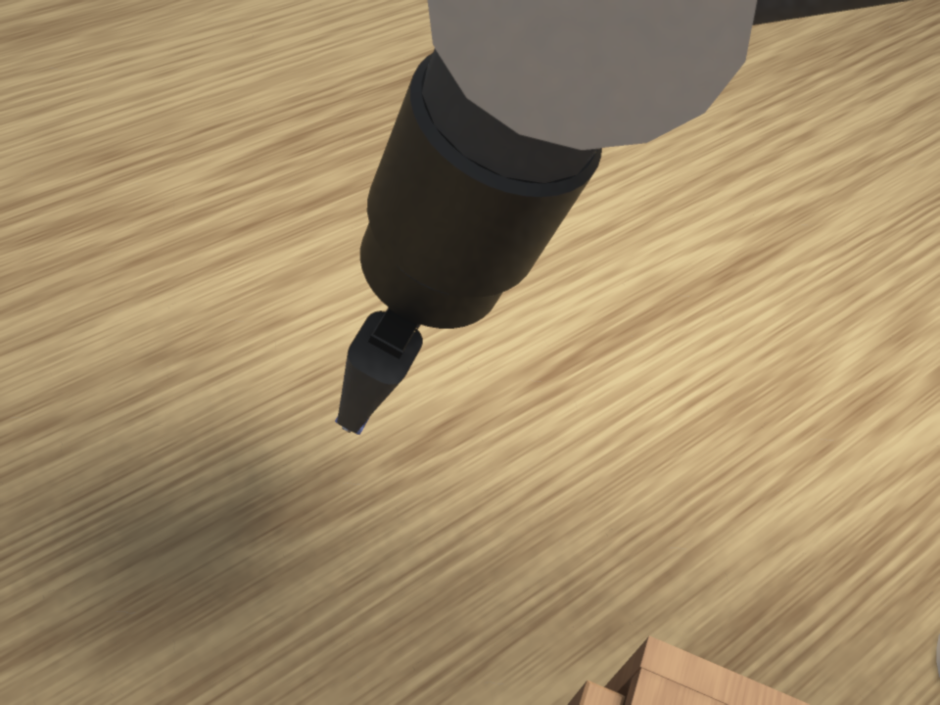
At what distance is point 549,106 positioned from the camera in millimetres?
257

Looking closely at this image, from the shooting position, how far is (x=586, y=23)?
235mm

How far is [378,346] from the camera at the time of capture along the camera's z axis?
367mm

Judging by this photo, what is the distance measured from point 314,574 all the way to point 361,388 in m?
0.237

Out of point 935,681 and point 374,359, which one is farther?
point 935,681

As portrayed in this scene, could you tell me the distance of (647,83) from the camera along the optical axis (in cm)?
24.6

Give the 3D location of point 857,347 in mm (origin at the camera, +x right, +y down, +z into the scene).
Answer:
(303, -4, 740)

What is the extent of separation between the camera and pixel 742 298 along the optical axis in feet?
2.470

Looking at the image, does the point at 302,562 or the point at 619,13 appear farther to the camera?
the point at 302,562

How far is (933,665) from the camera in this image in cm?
59.6

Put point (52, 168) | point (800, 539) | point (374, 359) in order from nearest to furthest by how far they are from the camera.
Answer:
point (374, 359), point (800, 539), point (52, 168)

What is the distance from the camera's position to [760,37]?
3.157ft

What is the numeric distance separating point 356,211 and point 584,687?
528 millimetres

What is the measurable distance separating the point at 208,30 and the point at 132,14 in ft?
0.226

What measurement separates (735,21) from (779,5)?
2.1cm

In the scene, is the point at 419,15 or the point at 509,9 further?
the point at 419,15

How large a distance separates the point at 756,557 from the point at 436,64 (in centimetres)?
44.4

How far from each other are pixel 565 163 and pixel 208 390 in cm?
40.6

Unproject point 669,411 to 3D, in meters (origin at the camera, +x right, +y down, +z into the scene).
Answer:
(0.143, 0.043, 0.680)

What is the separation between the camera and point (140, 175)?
0.739 metres

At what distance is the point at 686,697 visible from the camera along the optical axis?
27.0cm

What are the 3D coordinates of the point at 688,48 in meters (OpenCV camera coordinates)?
(0.054, -0.076, 0.235)

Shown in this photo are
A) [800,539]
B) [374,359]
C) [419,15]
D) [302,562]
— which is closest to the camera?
[374,359]
